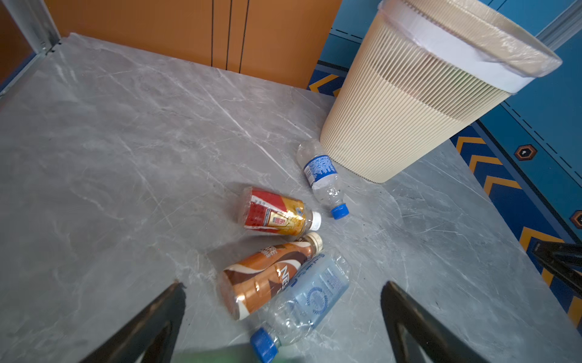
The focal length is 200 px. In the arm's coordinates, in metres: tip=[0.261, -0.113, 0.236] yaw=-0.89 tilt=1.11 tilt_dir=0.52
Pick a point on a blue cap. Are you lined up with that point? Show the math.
Blue cap: pixel (263, 344)
Spot straight below the gripper: (228, 321)
Gap right in the picture ≈ 0.039 m
Gap up in the picture ≈ -0.021 m
Picture right, in the arm's axes = (cos(yaw), sin(yaw)) = (cos(-0.89), sin(-0.89)) = (0.629, -0.777)
Picture up, in the arm's axes = (-sin(yaw), cos(yaw)) = (0.777, 0.629)
Move = gap right × picture right + gap up × picture up = 0.039 × (0.629, -0.777) + (-0.021) × (0.777, 0.629) = (0.008, -0.044) m
Goal = tip + move = (0.261, -0.113) + (0.008, -0.044) = (0.269, -0.157) m
Length of the move = √(0.008² + (-0.044)²) = 0.045 m
Lined up (within 0.02 m)? 0.045 ≥ 0.02, so no
